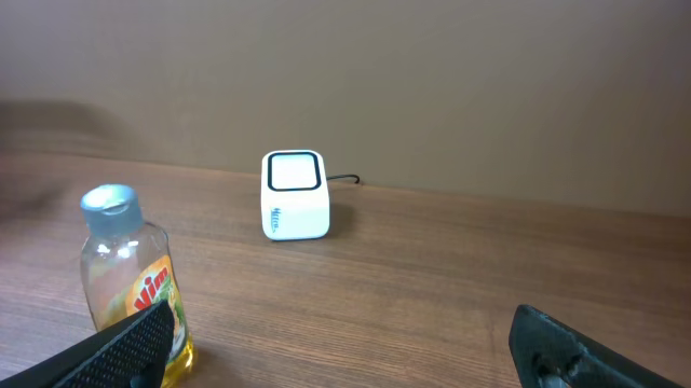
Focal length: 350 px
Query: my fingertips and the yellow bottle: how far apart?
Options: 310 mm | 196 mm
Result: 196 mm
